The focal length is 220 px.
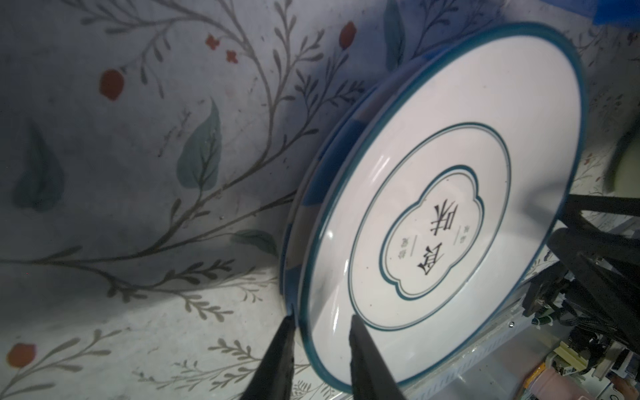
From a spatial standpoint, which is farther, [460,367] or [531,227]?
[460,367]

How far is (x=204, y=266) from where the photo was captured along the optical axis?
10.1cm

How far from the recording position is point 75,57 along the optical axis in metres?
0.063

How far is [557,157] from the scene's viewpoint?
14.2 centimetres

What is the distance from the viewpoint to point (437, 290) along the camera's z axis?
0.541 feet

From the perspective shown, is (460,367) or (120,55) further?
(460,367)

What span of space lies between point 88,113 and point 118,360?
0.325 feet

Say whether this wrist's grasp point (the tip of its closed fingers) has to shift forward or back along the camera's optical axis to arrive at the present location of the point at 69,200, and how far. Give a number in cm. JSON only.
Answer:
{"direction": "back", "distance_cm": 2.1}

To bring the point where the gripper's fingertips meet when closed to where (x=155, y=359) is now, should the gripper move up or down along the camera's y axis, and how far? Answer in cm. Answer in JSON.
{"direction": "down", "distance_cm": 2.0}

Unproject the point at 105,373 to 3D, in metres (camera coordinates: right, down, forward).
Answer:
(-0.096, 0.072, 0.100)

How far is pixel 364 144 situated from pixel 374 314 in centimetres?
10.9

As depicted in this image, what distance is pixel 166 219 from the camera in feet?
0.287

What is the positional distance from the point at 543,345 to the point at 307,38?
2.434 ft

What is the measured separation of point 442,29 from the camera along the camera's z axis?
10.8 centimetres

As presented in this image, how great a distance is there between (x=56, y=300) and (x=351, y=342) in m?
0.110

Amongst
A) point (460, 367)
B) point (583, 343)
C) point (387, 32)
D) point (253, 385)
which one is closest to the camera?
point (253, 385)

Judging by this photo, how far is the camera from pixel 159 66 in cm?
7.1

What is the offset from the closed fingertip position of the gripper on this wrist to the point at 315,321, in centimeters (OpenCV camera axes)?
(-0.1, -0.1, 0.4)

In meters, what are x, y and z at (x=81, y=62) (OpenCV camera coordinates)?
(-0.068, -0.036, 0.064)

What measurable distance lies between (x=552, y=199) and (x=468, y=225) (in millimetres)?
67

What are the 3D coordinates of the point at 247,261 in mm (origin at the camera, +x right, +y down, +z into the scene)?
(-36, 28, 109)

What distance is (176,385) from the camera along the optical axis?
11.9cm

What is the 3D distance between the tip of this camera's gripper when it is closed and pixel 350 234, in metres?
0.040

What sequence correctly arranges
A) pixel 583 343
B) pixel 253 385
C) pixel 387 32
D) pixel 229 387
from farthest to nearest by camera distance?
pixel 583 343
pixel 229 387
pixel 387 32
pixel 253 385

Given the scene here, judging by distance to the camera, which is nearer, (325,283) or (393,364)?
(325,283)

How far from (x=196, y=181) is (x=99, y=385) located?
100 millimetres

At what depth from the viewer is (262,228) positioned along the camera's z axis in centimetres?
10.6
